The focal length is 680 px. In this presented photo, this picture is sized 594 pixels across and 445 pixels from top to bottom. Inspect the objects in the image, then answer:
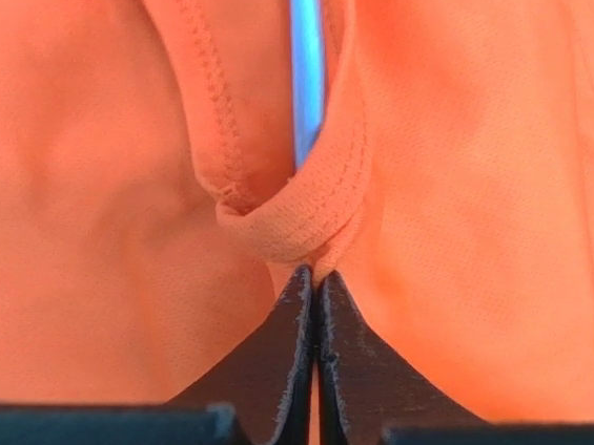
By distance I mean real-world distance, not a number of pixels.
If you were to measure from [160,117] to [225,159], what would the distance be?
23 mm

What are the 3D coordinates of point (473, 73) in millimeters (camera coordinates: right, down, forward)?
(43, -36, 164)

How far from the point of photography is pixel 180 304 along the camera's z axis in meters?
0.195

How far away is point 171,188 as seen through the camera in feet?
0.618

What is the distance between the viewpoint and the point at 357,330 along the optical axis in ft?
0.357

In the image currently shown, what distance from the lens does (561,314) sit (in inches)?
7.25

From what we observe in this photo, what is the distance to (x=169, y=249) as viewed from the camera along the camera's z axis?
0.193 metres

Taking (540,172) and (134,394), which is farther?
(134,394)

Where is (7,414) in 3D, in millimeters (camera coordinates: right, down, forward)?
(-14, 10, 35)

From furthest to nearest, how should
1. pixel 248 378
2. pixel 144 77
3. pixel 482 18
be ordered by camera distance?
pixel 144 77, pixel 482 18, pixel 248 378

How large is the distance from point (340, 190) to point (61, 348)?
0.316ft

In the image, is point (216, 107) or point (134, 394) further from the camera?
point (134, 394)

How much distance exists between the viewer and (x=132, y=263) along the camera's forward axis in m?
0.194

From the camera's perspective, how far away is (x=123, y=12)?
6.98 inches

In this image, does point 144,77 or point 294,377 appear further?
point 144,77

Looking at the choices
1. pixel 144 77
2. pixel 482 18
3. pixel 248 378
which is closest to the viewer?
pixel 248 378

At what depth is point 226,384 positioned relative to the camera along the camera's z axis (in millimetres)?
87

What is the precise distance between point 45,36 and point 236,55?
0.160ft

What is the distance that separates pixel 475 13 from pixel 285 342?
0.325 ft

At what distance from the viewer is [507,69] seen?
163 mm

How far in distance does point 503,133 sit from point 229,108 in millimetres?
69

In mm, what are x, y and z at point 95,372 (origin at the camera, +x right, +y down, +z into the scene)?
(-58, 43, 199)
